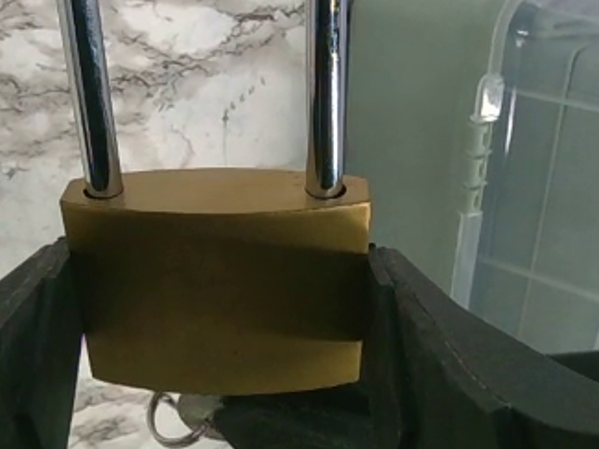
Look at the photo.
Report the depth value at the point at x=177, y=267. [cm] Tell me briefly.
Depth: 13.4 centimetres.
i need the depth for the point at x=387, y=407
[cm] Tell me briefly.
Its depth is about 11.6 centimetres.
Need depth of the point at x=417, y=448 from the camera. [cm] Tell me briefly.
About 9.9 centimetres from the camera.
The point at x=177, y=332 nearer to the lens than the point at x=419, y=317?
no
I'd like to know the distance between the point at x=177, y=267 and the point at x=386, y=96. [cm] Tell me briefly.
33.9 centimetres or so.
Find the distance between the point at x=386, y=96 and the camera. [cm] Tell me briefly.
I'd estimate 45.2 centimetres.
